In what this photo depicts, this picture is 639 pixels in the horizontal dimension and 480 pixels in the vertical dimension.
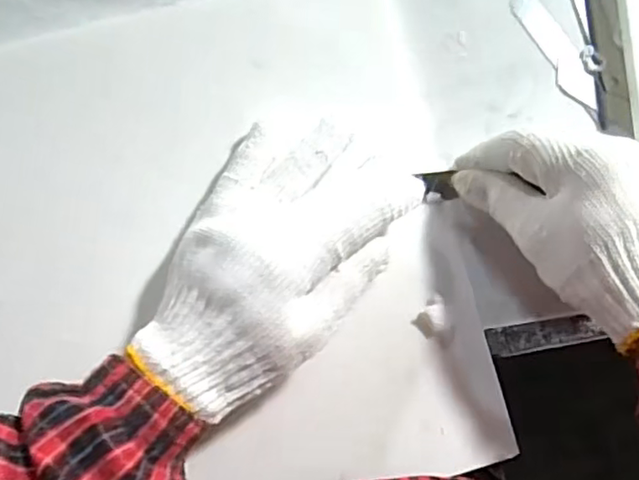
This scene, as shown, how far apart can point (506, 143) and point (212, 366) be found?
186 millimetres

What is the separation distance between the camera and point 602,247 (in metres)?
0.28

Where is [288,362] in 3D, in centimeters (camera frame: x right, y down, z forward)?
(-1.4, 5.9, 30.5)

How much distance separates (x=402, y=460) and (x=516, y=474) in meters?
0.92

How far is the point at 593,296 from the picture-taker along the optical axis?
0.29 meters

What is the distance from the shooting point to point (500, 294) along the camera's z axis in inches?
14.20

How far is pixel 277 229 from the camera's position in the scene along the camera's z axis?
0.31m

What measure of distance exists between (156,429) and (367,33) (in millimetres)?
246

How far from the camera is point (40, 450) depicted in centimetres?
26.4

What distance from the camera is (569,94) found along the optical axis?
36.9 cm

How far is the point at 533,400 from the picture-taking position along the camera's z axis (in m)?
1.16

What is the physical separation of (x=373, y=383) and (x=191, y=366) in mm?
104

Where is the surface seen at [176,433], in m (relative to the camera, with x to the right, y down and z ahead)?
(-0.065, 0.088, 0.292)

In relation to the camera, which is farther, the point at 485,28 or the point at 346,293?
the point at 485,28

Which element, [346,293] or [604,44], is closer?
[346,293]

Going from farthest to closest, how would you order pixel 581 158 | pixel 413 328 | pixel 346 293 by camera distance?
1. pixel 413 328
2. pixel 346 293
3. pixel 581 158

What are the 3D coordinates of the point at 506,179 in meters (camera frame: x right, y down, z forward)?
(0.100, -0.033, 0.322)

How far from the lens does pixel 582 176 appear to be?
283mm

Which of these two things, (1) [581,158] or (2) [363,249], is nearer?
(1) [581,158]

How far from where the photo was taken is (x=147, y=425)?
286 mm

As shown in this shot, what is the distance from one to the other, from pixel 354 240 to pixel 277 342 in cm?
6.3

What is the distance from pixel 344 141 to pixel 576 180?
0.412ft

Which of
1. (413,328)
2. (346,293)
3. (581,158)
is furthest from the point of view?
(413,328)
